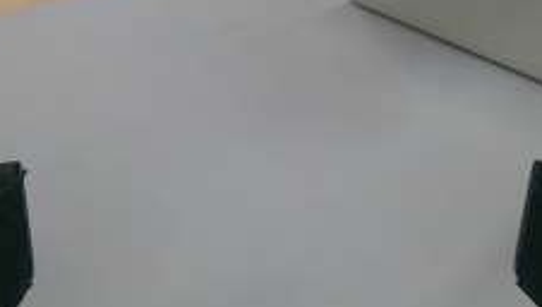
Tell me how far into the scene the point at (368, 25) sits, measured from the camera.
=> roughly 42.7 cm
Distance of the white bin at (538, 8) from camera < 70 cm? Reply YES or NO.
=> YES
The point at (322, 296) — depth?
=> roughly 21.6 cm
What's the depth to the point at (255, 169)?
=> roughly 27.2 cm
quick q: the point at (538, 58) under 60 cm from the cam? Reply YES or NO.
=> YES
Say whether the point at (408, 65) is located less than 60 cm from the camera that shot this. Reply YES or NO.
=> YES
